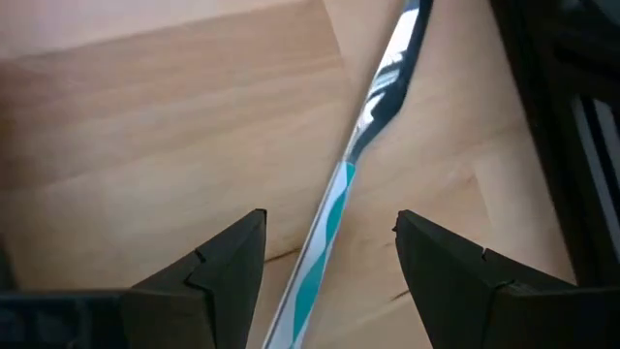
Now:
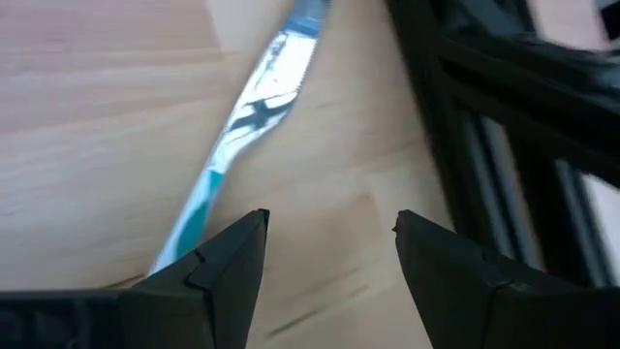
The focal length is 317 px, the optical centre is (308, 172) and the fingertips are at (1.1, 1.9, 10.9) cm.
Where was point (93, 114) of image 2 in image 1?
[251, 122]
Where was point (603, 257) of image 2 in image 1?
out of view
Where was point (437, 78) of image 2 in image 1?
[546, 63]
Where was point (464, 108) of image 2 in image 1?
[575, 92]
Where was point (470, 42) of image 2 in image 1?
[578, 24]
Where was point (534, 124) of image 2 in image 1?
out of view
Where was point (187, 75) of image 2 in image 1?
[318, 81]
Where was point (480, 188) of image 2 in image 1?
[590, 169]
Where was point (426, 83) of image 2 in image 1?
[529, 70]
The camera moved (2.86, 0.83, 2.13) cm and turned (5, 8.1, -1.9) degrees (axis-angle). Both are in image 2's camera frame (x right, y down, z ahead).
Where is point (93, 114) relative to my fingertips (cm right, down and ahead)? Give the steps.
In image 1: (251, 122)
Lens distortion: small
Without the rotation = (251, 122) rotated by (-5, -8.1, 1.9) degrees = (205, 146)
Parallax in x = 205 - 93 = 112 px
Pixels from centre = 205 - 308 = -103 px
Depth = (focal length · move right - pixels from centre · move ahead) / parallax = (317 · 2.86 - (-103) · 2.13) / 112 = (906.62 - (-219.39)) / 112 = 1126.01 / 112 = 10.1 cm
Right of the camera ≈ -7.0 cm
Down from the camera ≈ -1.9 cm
From the fingertips = (right, down, depth) - fingertips = (-7.0, -1.9, 10.1) - (1.1, 1.9, 10.9) = (-8.1, -3.8, -0.8) cm
Between the fingers? no
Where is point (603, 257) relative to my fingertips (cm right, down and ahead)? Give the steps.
In image 1: out of view, so can't triangulate
Depth by eye ≈ 14.3 cm
Right of the camera ≈ 13.5 cm
Down from the camera ≈ 3.9 cm
From the fingertips = (right, down, depth) - fingertips = (13.5, 3.9, 14.3) - (1.1, 1.9, 10.9) = (12.4, 2.0, 3.4) cm
Between the fingers? no
